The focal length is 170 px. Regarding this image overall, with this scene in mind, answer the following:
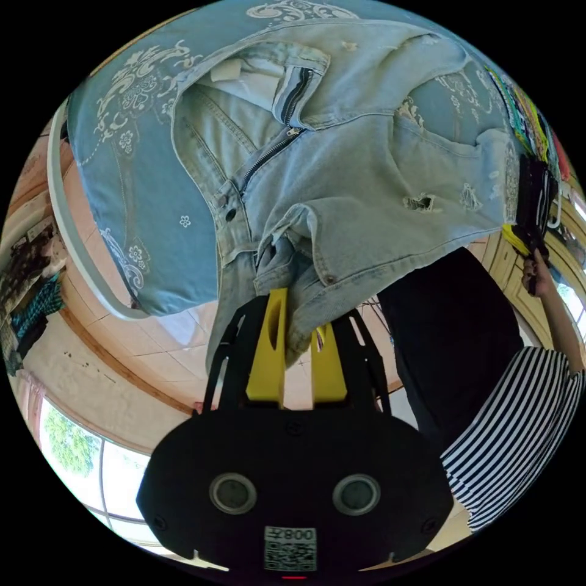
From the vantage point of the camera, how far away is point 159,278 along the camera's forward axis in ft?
1.187

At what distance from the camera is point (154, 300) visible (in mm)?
390

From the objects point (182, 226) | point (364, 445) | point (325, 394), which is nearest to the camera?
point (364, 445)

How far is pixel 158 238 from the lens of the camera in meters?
0.309

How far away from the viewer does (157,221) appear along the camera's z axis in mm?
286

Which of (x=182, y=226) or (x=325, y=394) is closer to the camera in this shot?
(x=325, y=394)

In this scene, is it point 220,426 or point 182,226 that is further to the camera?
point 182,226

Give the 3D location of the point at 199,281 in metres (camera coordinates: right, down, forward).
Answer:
(-0.244, -0.043, 0.393)

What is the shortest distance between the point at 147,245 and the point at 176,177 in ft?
0.580

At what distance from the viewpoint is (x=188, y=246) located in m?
0.337

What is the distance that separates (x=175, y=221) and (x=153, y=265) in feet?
0.445

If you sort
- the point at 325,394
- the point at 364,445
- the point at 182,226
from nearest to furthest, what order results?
1. the point at 364,445
2. the point at 325,394
3. the point at 182,226

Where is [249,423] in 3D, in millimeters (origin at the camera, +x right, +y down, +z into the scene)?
(-15, 42, 48)

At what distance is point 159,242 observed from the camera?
1.029ft

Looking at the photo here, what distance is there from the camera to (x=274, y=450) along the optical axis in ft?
0.134

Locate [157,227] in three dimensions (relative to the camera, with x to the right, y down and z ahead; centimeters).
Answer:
(-31.6, -16.0, 29.4)

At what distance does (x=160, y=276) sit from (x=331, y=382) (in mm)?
478

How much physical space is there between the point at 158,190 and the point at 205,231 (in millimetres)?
148

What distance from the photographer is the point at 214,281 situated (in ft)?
1.313

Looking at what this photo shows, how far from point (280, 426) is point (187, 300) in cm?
47.6

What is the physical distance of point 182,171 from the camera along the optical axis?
24.0cm

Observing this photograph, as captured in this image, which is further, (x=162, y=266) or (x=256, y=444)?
(x=162, y=266)
